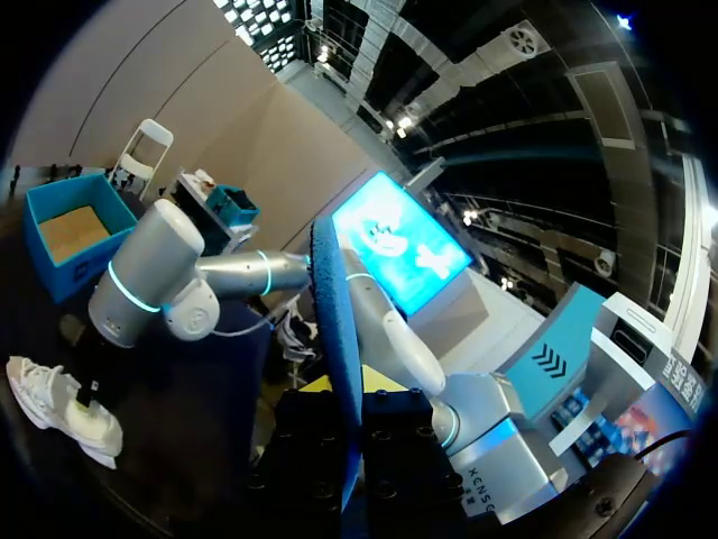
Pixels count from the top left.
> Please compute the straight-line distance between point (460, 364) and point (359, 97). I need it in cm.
approx 786.7 cm
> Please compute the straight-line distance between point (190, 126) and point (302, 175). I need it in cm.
approx 138.9 cm
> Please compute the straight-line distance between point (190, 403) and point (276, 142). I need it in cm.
approx 231.8 cm
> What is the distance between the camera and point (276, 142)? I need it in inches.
It's roughly 79.1 in from the lens.
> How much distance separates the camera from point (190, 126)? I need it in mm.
Close to 1602 mm.
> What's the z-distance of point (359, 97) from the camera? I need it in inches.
It's roughly 242.6 in from the lens.
